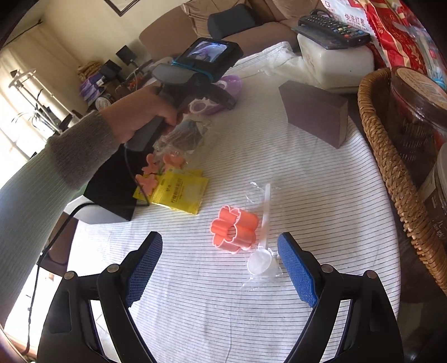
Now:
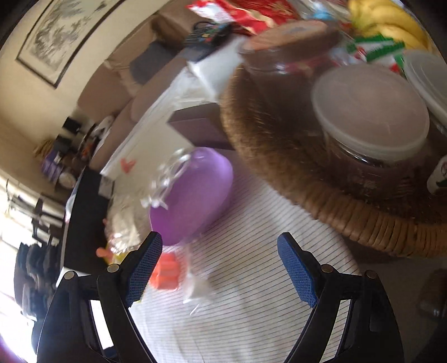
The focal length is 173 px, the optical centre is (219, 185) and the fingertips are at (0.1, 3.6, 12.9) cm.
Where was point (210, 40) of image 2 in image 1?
[349, 38]
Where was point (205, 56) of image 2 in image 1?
[337, 48]
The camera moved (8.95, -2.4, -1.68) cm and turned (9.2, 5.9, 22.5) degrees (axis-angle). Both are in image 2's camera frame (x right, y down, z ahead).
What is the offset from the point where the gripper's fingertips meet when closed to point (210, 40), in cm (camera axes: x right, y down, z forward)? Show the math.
Same point in image 1: (349, 38)
Lens distortion: too large to triangulate
Depth by eye: about 17.7 cm
Right of the camera: about -1.2 cm
Down from the camera: about -20.2 cm
Offset = (right, down, depth) - fingertips = (-1.2, -20.2, 17.7) - (0.1, 3.6, 12.9) = (-1.3, -23.8, 4.8) cm
Between the fingers? no
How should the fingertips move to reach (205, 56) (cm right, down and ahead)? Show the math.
Same point in image 1: (337, 48)
Lens distortion: too large to triangulate
Depth by eye: about 20.1 cm
Right of the camera: about -2.0 cm
Down from the camera: about -18.9 cm
Offset = (right, down, depth) - fingertips = (-2.0, -18.9, 20.1) - (0.1, 3.6, 12.9) = (-2.1, -22.5, 7.2) cm
Between the fingers? no
